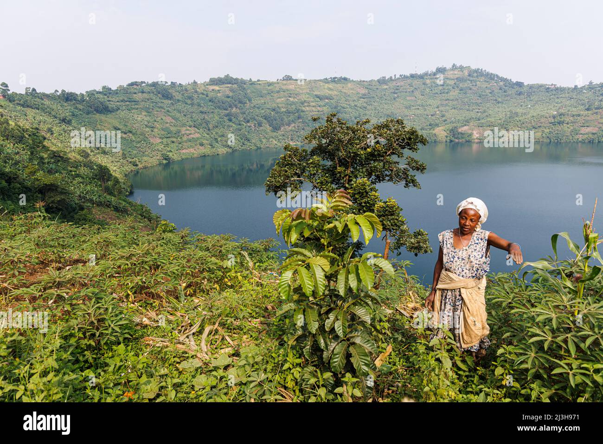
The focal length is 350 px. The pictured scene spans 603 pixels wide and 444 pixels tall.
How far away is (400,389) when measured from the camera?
275cm

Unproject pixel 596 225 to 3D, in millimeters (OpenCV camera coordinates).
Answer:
(28357, 356, 33344)

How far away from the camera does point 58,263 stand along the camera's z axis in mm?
5023

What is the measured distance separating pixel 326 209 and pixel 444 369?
1428 millimetres

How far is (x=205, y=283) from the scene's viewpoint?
476 cm

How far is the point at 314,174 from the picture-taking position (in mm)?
12953

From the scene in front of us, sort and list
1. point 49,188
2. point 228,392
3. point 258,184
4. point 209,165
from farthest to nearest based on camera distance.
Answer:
point 209,165, point 258,184, point 49,188, point 228,392

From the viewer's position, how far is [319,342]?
8.30 feet

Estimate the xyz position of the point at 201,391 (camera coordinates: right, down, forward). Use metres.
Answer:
(-0.74, 1.26, 2.57)

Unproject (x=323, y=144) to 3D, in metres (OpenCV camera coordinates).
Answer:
(0.85, -3.00, 13.37)

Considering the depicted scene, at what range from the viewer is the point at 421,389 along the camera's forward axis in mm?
2473

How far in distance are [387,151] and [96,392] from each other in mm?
11960

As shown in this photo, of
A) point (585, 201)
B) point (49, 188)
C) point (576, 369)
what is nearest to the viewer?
point (576, 369)

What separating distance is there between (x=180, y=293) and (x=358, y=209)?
8.06m

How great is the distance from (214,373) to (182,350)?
653mm

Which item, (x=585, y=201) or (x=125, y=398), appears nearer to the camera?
(x=125, y=398)

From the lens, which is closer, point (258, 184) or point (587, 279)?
point (587, 279)

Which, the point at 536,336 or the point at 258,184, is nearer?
the point at 536,336

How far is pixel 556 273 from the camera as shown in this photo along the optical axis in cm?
306

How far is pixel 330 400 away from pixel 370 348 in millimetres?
486

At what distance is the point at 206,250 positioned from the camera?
18.8 feet

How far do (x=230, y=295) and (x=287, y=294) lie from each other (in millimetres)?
2173

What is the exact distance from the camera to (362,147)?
12.8 metres
